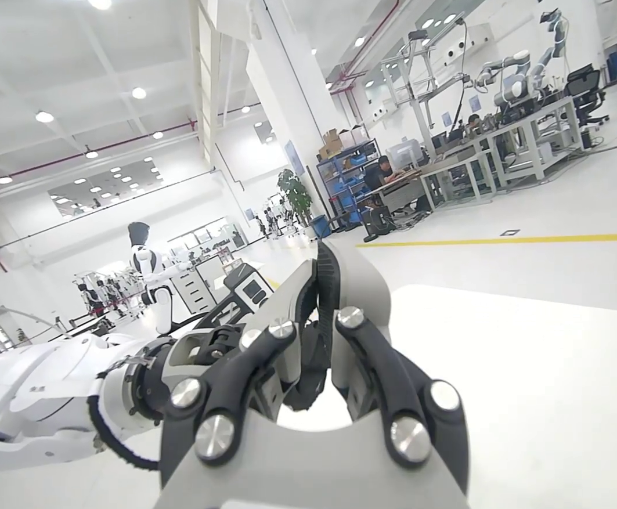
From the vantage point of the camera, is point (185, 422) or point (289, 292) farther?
point (289, 292)

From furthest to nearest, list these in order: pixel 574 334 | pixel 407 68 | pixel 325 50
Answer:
pixel 325 50 → pixel 407 68 → pixel 574 334

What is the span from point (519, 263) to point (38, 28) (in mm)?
6655

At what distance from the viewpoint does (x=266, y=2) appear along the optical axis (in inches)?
167.19

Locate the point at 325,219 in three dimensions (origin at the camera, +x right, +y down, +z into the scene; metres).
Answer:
(0.379, -0.732, 5.467)

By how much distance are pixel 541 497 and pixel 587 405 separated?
127mm

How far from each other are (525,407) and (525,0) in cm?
743.9

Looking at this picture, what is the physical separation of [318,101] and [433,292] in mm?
4961

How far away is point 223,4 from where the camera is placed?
3.883 metres

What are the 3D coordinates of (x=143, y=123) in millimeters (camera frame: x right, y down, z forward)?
(-4137, -3292, 6627)

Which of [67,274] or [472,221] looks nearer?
[472,221]

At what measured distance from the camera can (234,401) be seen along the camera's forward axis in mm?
65

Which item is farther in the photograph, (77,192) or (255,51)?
(77,192)

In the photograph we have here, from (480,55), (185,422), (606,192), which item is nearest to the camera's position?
(185,422)

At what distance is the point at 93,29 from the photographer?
4.224 m

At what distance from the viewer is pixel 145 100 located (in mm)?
6000

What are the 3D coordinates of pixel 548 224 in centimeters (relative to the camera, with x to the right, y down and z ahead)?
(207.0, -25.4, 215.6)

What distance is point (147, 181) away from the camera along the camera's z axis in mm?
7073

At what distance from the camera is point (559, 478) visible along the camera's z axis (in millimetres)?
250

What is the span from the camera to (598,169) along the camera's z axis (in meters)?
2.692

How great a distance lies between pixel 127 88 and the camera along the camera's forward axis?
217.13 inches

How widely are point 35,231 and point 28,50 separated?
13.151 feet

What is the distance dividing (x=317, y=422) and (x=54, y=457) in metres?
0.344
